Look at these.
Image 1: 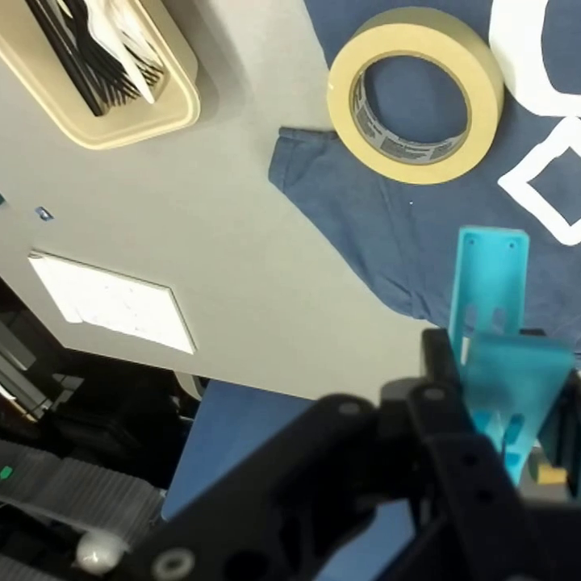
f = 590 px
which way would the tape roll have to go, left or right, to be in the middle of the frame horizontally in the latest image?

Left.

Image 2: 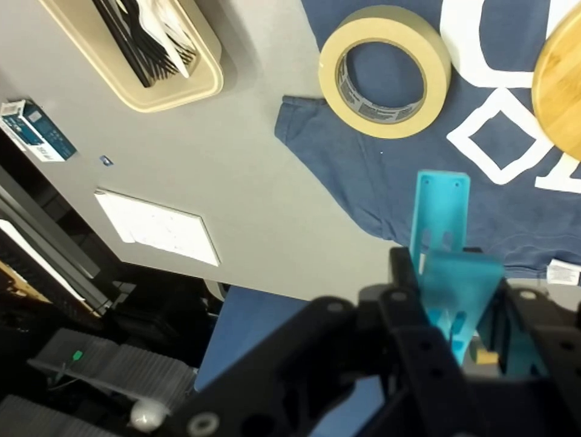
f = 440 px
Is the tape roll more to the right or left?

Right.

